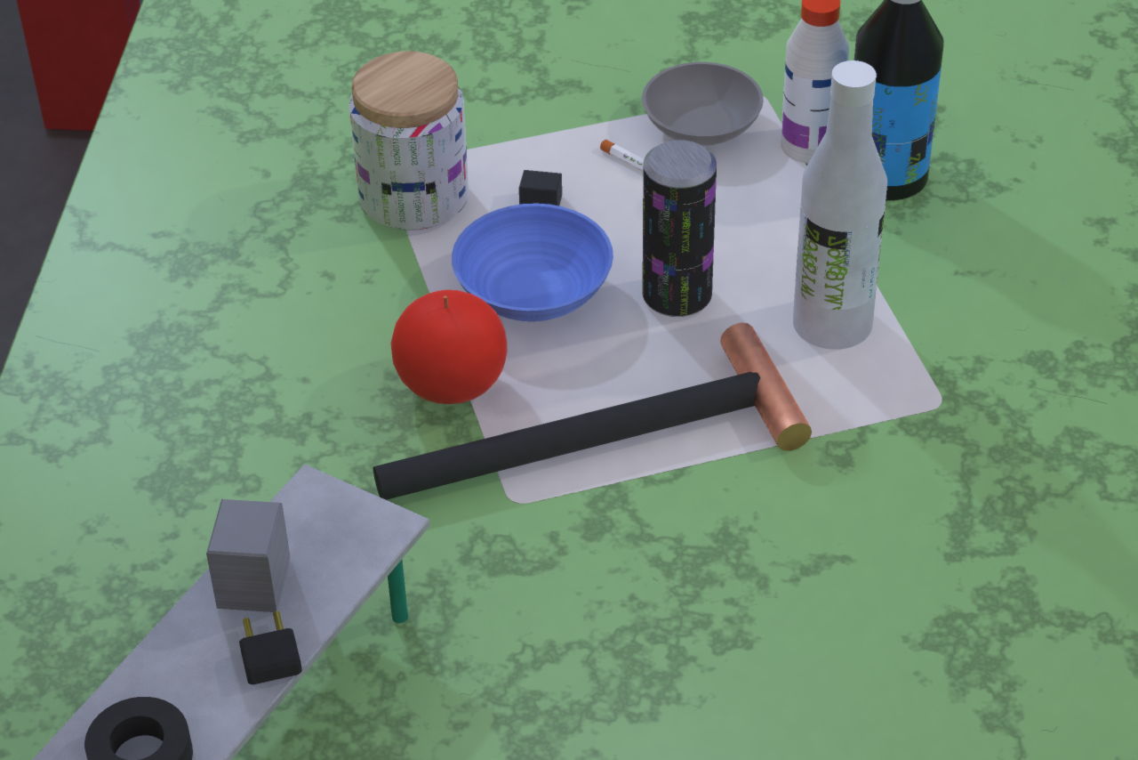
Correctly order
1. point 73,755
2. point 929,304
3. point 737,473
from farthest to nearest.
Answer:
point 929,304 > point 737,473 > point 73,755

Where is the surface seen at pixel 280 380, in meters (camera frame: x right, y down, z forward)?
(-0.213, 0.000, 1.706)

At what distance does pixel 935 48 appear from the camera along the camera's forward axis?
175.6cm

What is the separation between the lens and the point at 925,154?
1822 mm

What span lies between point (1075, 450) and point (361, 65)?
71.0 centimetres

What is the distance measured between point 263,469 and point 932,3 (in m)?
0.770

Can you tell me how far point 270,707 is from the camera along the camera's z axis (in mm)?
1398

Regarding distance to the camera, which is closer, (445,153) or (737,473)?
(737,473)

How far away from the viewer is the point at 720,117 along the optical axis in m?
1.913

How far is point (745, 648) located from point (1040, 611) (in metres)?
0.199

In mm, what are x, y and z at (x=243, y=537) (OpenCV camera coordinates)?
(-200, 96, 1422)

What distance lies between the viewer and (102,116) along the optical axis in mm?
1936

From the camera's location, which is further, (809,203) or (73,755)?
(809,203)

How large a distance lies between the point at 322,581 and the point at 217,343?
0.329 metres

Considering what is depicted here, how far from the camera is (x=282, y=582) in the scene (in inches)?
57.42

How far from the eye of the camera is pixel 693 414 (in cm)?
165.1

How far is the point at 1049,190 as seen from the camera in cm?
184.6

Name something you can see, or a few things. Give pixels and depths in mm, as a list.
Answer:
- bottle [841,219]: 1631 mm
- bowl [702,102]: 1927 mm
